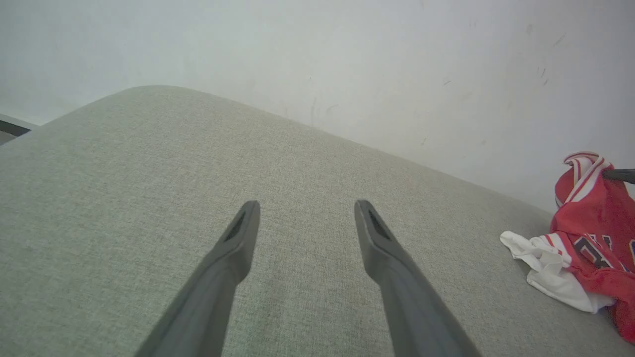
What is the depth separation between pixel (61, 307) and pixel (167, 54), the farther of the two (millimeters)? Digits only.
390
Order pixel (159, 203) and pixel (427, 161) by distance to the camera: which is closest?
pixel (159, 203)
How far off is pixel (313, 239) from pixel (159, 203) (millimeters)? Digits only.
125
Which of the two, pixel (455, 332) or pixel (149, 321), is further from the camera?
pixel (149, 321)
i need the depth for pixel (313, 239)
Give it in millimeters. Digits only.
200
